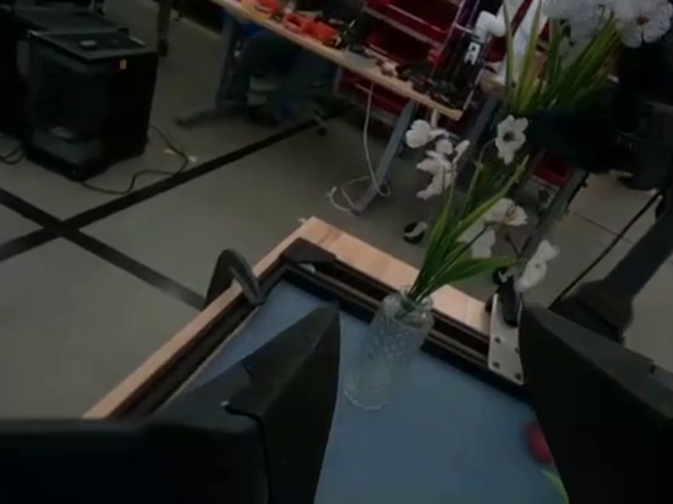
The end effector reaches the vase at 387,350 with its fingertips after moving 1.8 cm to the left, 18.8 cm down and 28.9 cm forward.
